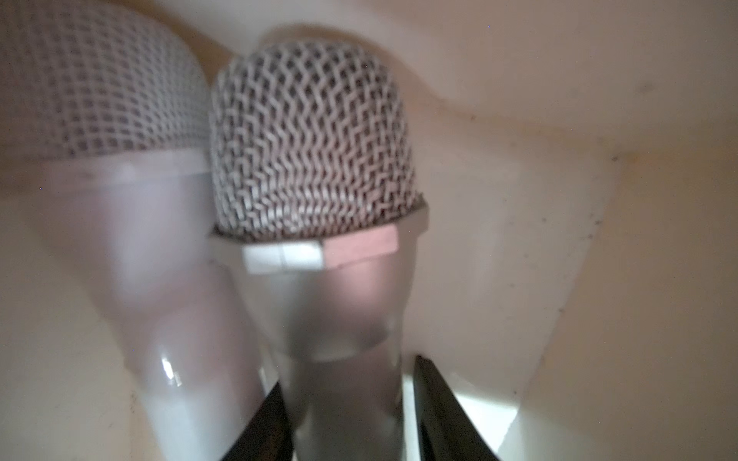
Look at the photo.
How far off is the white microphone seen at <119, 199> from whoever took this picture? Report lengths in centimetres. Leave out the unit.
5.5
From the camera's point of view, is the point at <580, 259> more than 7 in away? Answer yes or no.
no
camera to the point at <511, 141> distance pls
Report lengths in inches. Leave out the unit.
3.1
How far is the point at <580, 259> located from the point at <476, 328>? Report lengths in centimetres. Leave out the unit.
4.1
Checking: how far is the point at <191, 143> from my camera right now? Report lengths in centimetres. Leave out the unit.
6.1
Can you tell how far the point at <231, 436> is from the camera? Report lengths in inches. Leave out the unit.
3.0
